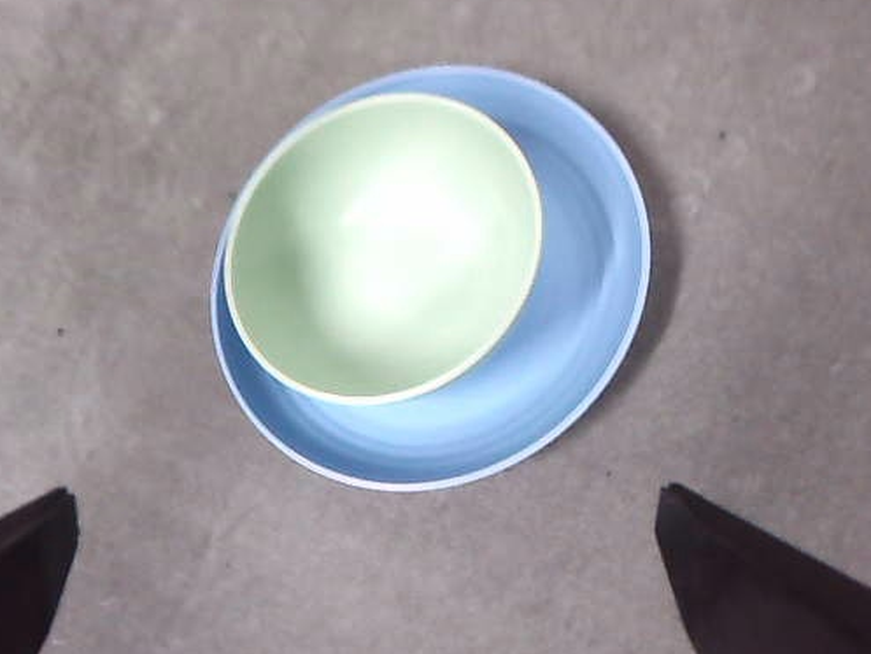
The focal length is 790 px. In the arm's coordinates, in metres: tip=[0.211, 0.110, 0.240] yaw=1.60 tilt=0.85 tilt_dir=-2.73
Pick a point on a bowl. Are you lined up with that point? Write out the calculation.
Bowl: at (384, 244)
Spot straight below the gripper: (582, 601)
Error right in the picture: about -0.071 m
Error up in the picture: about 0.156 m
Picture right, in the arm's axes = (cos(yaw), sin(yaw)) = (cos(1.60), sin(1.60)) = (-0.029, 1.000)
Picture up, in the arm's axes = (-sin(yaw), cos(yaw)) = (-1.000, -0.029)
Move = error right * picture right + error up * picture up = -0.071 * (-0.029, 1.000) + 0.156 * (-1.000, -0.029) = (-0.154, -0.076) m
New position = tip + move = (0.211, 0.110) + (-0.154, -0.076) = (0.057, 0.034) m
Length of the move = sqrt((-0.154)^2 + (-0.076)^2) = 0.172 m
Lined up (within 0.02 m)? 0.172 >= 0.02, so no
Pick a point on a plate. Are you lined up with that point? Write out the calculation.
Plate: at (589, 279)
Spot straight below the gripper: (582, 601)
Error right in the picture: about 0.017 m
Error up in the picture: about 0.133 m
Picture right, in the arm's axes = (cos(yaw), sin(yaw)) = (cos(1.60), sin(1.60)) = (-0.029, 1.000)
Picture up, in the arm's axes = (-sin(yaw), cos(yaw)) = (-1.000, -0.029)
Move = error right * picture right + error up * picture up = 0.017 * (-0.029, 1.000) + 0.133 * (-1.000, -0.029) = (-0.133, 0.013) m
New position = tip + move = (0.211, 0.110) + (-0.133, 0.013) = (0.078, 0.123) m
Length of the move = sqrt((-0.133)^2 + 0.013^2) = 0.134 m
Lined up (within 0.02 m)? 0.134 >= 0.02, so no
